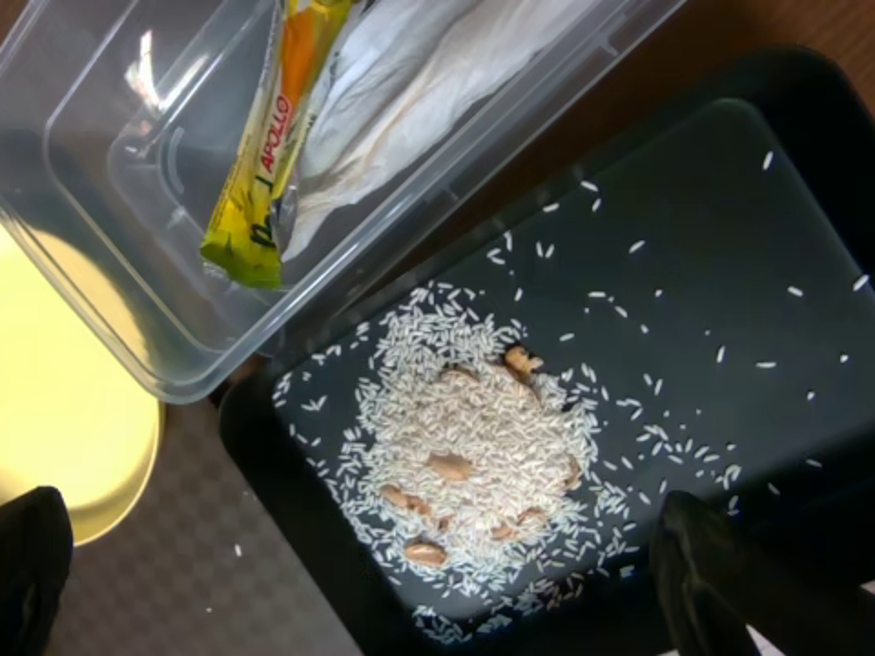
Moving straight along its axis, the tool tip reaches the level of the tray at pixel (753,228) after 6 in.
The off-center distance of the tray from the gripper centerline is 6 in right.
